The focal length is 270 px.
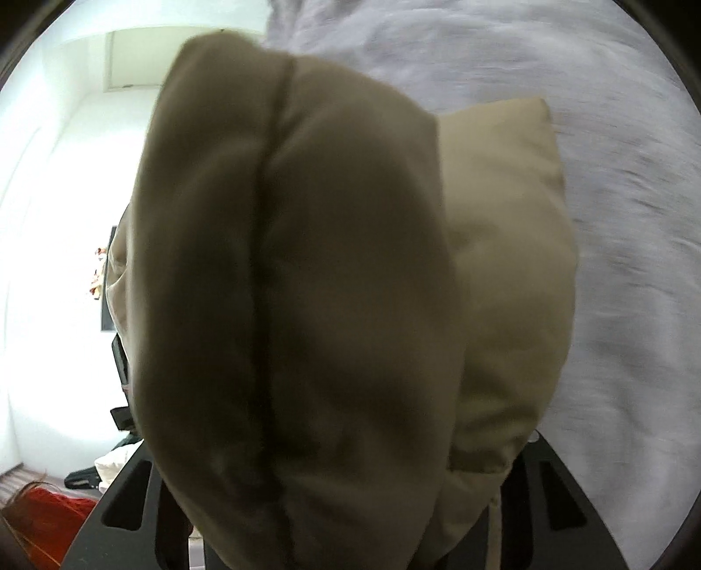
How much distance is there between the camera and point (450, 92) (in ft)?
0.459

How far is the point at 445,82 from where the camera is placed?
14.1 cm

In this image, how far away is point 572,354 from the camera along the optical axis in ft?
0.263

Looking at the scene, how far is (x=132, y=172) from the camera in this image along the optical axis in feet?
4.674

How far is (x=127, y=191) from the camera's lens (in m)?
1.393

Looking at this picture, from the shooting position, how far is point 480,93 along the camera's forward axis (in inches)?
4.69

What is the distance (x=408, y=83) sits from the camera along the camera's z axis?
173 millimetres
